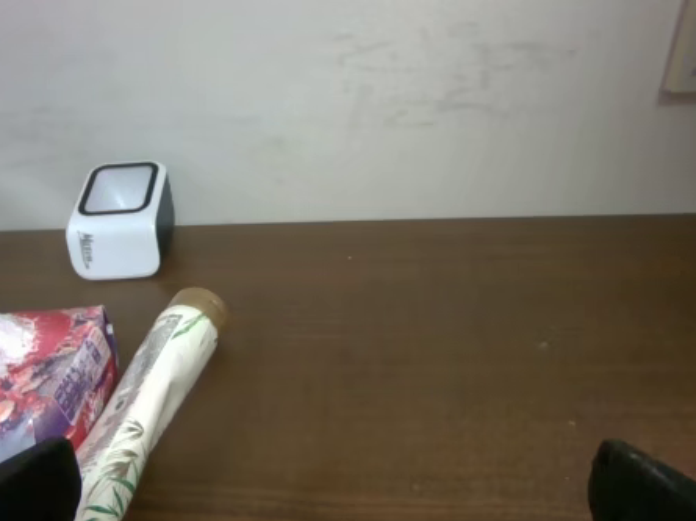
I need to center on the white packet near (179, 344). Shift left or right?
left

how much further does the gripper need to advance to be level with the white packet
223 mm

